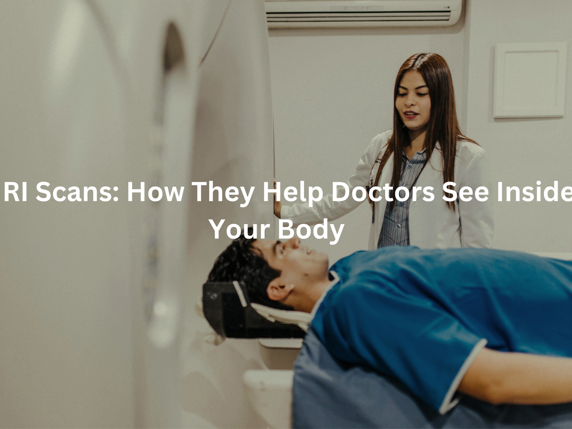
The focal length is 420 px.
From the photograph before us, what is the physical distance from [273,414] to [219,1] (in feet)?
2.25

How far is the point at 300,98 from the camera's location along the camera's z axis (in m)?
2.66

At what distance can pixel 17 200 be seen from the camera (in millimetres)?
471

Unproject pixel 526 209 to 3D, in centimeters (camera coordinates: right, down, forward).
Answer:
(148, -3, 260)

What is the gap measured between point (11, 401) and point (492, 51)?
9.20 feet

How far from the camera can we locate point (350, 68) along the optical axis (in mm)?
2635

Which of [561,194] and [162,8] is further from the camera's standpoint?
[561,194]

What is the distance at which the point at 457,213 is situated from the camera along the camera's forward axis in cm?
135

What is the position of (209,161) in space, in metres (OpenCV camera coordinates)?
(-0.12, -0.08, 0.64)

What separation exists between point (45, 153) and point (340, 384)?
55 cm

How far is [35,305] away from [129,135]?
228 millimetres

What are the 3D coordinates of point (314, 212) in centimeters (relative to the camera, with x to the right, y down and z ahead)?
(11, -1, 165)

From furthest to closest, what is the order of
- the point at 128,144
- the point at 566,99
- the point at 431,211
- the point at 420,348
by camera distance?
the point at 566,99
the point at 431,211
the point at 420,348
the point at 128,144

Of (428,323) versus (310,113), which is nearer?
(428,323)

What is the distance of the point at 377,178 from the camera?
57.9 inches

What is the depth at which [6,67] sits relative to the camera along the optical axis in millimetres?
478

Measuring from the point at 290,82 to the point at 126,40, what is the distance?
7.41ft

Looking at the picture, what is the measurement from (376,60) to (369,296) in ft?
7.44

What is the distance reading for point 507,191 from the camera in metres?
2.61

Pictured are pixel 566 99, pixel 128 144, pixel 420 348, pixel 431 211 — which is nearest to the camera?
pixel 128 144

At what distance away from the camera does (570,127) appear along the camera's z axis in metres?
2.52

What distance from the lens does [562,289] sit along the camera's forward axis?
823 millimetres

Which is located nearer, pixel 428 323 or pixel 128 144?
pixel 128 144
